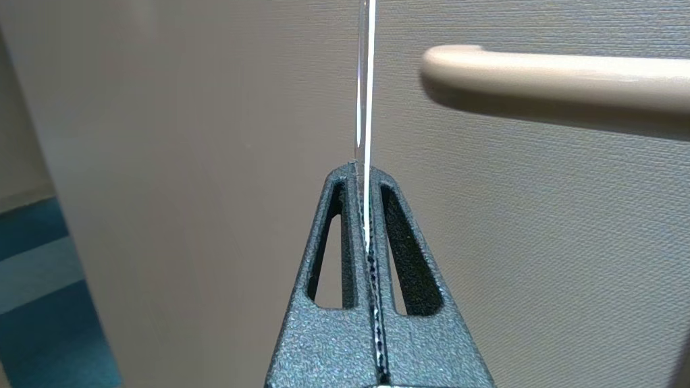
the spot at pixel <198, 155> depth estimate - 37 centimetres.
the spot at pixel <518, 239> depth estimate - 20 centimetres.
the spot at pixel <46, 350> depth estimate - 134 centimetres.
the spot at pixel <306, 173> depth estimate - 29 centimetres.
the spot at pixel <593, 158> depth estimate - 17 centimetres.
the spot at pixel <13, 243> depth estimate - 193 centimetres.
